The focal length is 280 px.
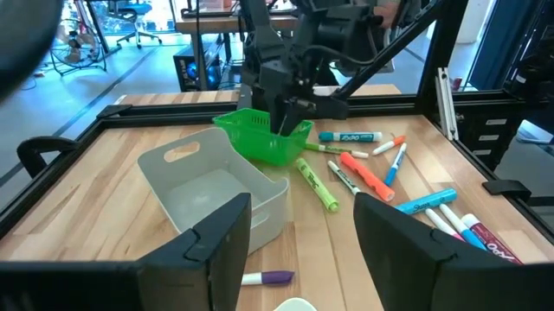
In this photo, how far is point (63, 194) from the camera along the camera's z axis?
17.86 inches

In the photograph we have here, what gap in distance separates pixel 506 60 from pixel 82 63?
4.74 metres

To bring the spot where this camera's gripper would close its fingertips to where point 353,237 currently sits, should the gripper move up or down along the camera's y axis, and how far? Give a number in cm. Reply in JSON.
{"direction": "down", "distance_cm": 8.4}

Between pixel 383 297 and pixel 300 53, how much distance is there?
1.193 feet

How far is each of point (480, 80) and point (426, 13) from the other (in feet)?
8.61

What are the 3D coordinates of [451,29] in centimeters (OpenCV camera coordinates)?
(32.4, -24.2, 52.1)

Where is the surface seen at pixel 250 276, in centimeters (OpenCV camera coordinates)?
(-3.2, 13.4, 31.9)

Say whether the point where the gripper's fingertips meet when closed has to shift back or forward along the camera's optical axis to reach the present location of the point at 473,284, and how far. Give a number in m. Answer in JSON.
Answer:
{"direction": "back", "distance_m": 0.059}

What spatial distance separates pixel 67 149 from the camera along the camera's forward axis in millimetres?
530

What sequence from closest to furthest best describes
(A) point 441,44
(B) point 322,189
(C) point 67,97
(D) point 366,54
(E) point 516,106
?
1. (D) point 366,54
2. (B) point 322,189
3. (A) point 441,44
4. (E) point 516,106
5. (C) point 67,97

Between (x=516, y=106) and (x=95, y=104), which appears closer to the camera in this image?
(x=516, y=106)

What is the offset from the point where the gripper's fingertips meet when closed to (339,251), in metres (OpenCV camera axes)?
(0.065, 0.097, 0.238)

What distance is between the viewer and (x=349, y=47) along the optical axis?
0.36m

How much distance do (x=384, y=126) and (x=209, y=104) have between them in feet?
1.33

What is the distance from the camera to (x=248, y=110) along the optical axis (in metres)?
0.55

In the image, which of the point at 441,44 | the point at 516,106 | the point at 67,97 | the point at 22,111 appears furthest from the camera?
the point at 67,97

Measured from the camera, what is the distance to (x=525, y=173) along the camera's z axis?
1754 mm

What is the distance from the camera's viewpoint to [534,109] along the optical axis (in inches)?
24.59

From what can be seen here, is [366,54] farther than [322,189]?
No

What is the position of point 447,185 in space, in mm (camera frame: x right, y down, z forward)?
(267, 42, 440)

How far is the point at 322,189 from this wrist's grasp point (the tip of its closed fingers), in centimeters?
31.5

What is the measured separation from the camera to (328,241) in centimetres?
36.2

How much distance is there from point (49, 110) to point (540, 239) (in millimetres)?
3565

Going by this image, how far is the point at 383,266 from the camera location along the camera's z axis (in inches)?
3.28

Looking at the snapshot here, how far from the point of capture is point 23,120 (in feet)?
8.44

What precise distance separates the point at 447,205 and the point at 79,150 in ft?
2.16
